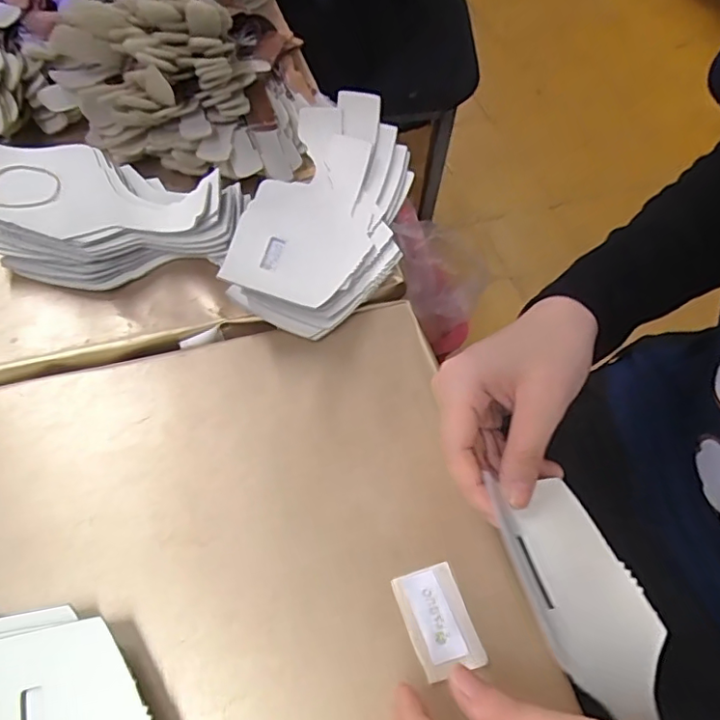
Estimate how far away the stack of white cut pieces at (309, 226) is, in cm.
41.7
